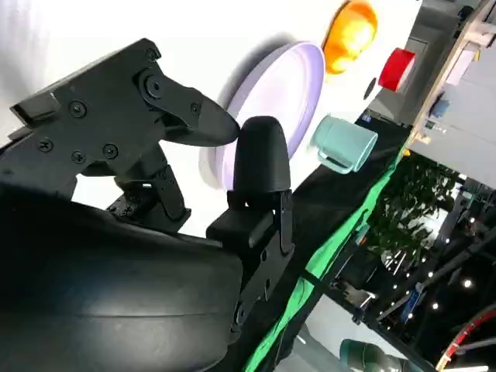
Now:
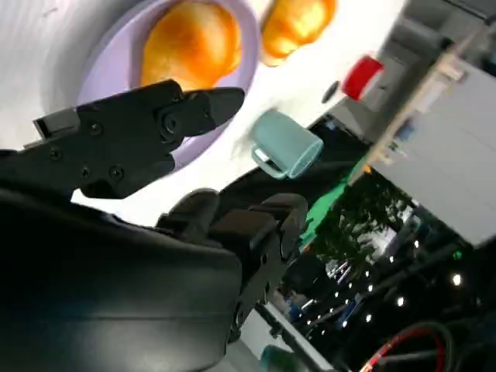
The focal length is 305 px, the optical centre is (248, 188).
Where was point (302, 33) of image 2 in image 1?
[356, 51]
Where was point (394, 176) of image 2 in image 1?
[435, 154]
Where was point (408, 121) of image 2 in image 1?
[441, 96]
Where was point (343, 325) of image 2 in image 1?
[409, 319]
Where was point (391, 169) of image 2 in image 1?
[431, 147]
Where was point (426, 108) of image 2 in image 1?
[458, 79]
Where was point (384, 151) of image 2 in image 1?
[420, 131]
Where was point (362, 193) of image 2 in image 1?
[404, 177]
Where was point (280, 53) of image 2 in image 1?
[339, 71]
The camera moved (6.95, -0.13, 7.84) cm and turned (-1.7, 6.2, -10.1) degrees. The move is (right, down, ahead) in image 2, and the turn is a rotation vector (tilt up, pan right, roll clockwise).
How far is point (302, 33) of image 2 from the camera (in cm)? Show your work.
In image 1: (356, 51)
Lens distortion: small
With the camera's turn undone = (356, 51) rotated by (1.7, -6.2, 10.1) degrees = (344, 63)
Disparity in x = 344 − 302 = 42 px
Pixels from centre = 344 − 248 = 96 px
Depth = (focal length × move right − pixels from centre × move ahead) ÷ disparity = (305 × 6.95 − 96 × 7.84) ÷ 42 = (2119.75 − 752.64) ÷ 42 = 1367.11 ÷ 42 = 32.6 cm
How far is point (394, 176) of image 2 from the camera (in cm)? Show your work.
In image 1: (435, 154)
Lens distortion: small
With the camera's turn undone = (435, 154) rotated by (1.7, -6.2, 10.1) degrees = (396, 176)
Disparity in x = 396 − 394 = 2 px, too small to triangulate
Depth ≈ 250.2 cm
